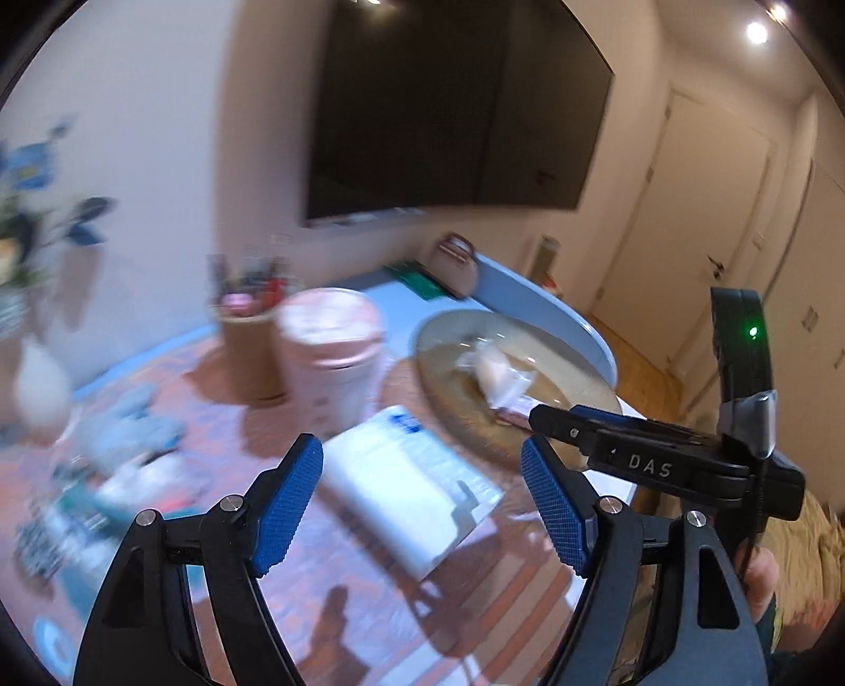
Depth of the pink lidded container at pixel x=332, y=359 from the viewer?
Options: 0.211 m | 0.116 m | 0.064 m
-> 0.211 m
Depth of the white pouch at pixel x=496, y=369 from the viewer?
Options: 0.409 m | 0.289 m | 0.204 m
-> 0.409 m
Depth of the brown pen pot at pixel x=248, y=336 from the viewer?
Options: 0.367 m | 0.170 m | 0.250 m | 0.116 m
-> 0.250 m
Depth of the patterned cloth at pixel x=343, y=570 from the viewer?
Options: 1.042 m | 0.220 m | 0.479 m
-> 0.220 m
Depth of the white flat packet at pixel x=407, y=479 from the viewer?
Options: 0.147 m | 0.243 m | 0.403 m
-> 0.243 m
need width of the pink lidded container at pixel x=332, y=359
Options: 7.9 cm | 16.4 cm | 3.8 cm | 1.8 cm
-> 7.9 cm
